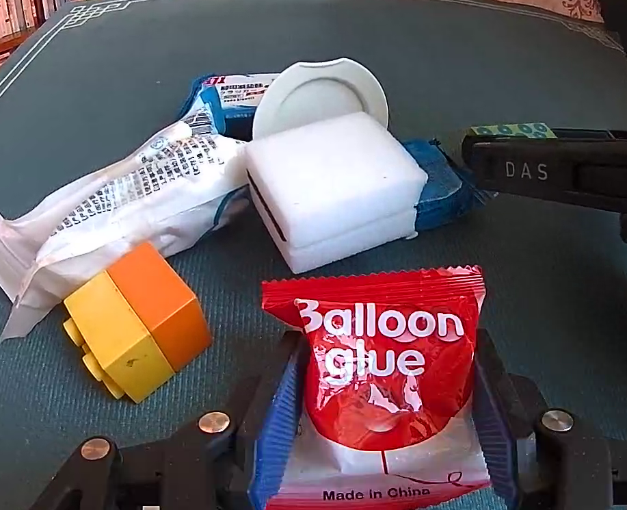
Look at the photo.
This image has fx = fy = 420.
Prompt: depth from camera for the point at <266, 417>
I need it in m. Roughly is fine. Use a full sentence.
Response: Looking through the camera, the point at <266, 417> is about 0.08 m away.

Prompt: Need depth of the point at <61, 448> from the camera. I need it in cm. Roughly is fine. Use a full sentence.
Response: The depth of the point at <61, 448> is 12 cm.

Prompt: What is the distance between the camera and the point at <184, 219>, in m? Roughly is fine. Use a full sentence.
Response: The point at <184, 219> is at a depth of 0.15 m.

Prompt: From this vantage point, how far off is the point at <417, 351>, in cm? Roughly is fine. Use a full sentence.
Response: In this image, the depth of the point at <417, 351> is roughly 10 cm.

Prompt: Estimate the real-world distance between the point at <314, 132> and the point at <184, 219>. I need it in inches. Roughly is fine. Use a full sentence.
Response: A straight line from the point at <314, 132> to the point at <184, 219> would be 2 in long.

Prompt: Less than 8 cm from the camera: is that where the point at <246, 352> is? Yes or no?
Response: No.

